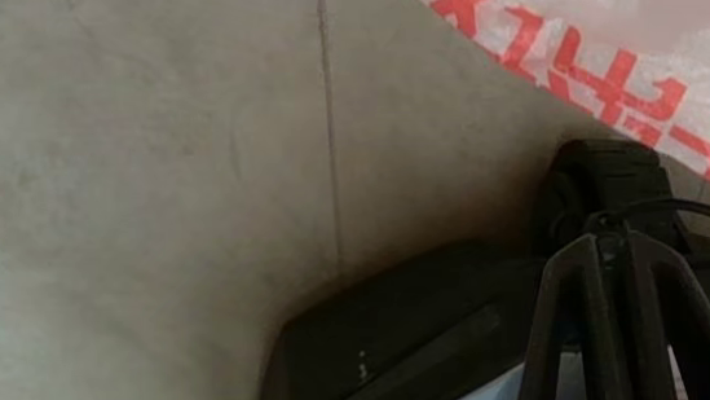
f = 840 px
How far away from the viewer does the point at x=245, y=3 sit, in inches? ~22.4 inches
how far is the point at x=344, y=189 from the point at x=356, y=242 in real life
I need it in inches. ~1.8 inches
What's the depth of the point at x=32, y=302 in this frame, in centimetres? ~66.7 centimetres
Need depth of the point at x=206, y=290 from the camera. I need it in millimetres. ~672 millimetres
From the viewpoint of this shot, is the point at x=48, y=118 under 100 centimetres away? yes
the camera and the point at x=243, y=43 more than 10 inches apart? yes
